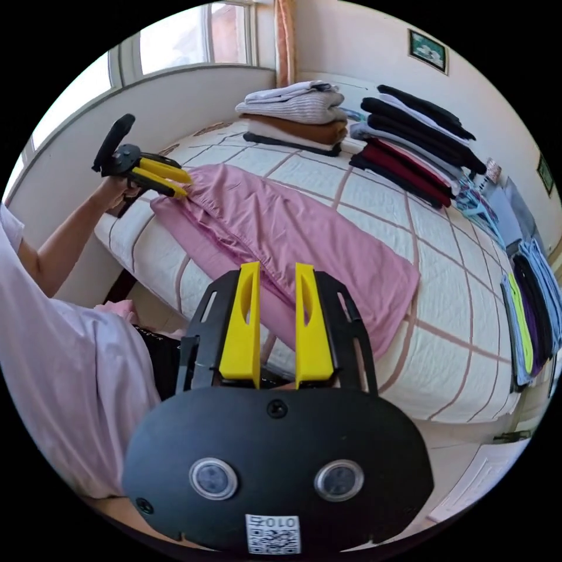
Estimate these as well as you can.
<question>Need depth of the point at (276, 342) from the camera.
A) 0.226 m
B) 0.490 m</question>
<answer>A) 0.226 m</answer>
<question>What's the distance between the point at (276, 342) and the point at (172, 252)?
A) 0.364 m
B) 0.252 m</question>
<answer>B) 0.252 m</answer>
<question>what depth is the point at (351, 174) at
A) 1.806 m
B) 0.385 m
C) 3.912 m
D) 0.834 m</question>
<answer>B) 0.385 m</answer>
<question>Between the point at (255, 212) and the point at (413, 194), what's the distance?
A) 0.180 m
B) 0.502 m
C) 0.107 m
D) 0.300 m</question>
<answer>B) 0.502 m</answer>
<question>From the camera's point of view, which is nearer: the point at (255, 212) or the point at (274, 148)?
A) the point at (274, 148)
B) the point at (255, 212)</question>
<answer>B) the point at (255, 212)</answer>
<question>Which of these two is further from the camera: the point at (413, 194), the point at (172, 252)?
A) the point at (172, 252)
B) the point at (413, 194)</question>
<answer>B) the point at (413, 194)</answer>
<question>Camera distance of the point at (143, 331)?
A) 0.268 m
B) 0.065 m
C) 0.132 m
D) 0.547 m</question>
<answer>A) 0.268 m</answer>
